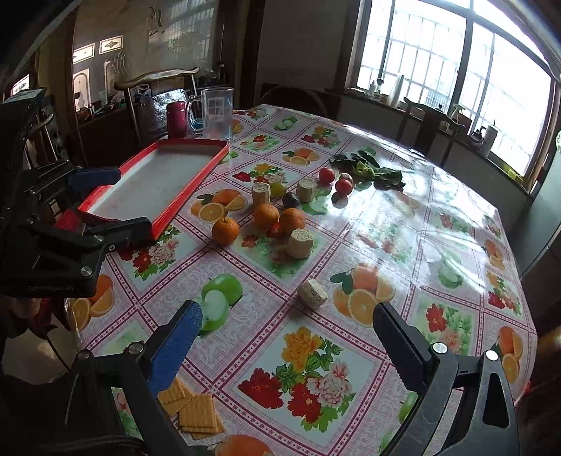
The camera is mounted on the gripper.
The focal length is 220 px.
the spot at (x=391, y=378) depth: 17 centimeters.
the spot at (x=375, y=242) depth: 31 centimeters.
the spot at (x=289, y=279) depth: 25 centimeters.
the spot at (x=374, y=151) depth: 50 centimeters.
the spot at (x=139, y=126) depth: 64 centimeters.
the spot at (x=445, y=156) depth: 109 centimeters.
